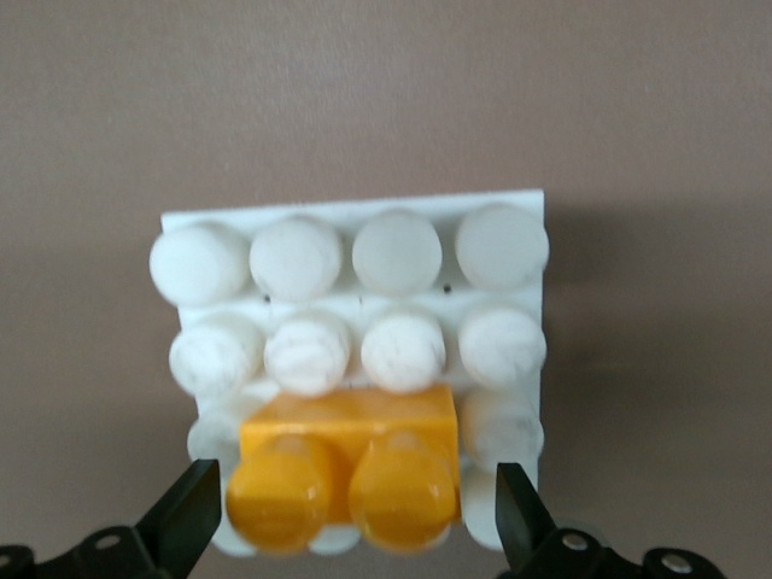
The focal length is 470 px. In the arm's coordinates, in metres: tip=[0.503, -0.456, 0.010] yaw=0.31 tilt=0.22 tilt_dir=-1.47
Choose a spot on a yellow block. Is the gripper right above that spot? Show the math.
Yellow block: at (366, 458)
Spot straight below the gripper: (360, 471)
Error right in the picture ≈ 0.006 m
Error up in the picture ≈ 0.029 m
Picture right, in the arm's axes = (cos(yaw), sin(yaw)) = (cos(0.31), sin(0.31)) = (0.952, 0.305)
Picture up, in the arm's axes = (-sin(yaw), cos(yaw)) = (-0.305, 0.952)
Move = error right × picture right + error up × picture up = 0.006 × (0.952, 0.305) + 0.029 × (-0.305, 0.952) = (-0.003, 0.029) m
Target = tip + move = (0.503, -0.456) + (-0.003, 0.029) = (0.500, -0.427) m
Distance to move = √((-0.003)² + 0.029²) = 0.029 m
Lined up (within 0.02 m)? 0.029 ≥ 0.02, so no
